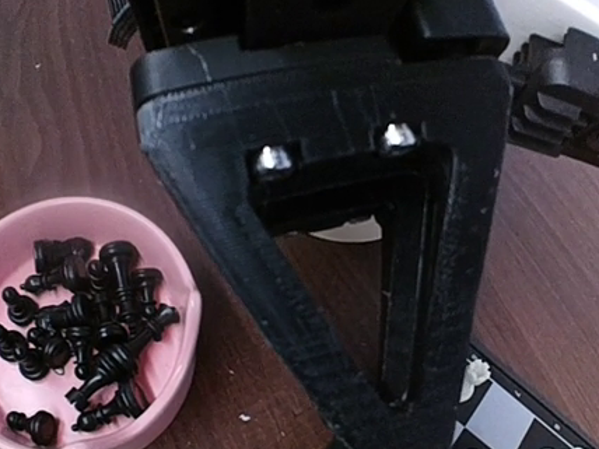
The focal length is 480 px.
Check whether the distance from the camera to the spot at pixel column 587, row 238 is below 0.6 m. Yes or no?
Yes.

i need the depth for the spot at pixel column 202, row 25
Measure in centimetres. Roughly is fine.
8 cm.

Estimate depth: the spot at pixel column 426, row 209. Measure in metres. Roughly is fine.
0.08 m.

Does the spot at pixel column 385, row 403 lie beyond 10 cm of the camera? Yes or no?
No.

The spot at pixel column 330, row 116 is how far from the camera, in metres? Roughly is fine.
0.07 m.

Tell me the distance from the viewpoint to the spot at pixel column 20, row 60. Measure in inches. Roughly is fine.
13 in.

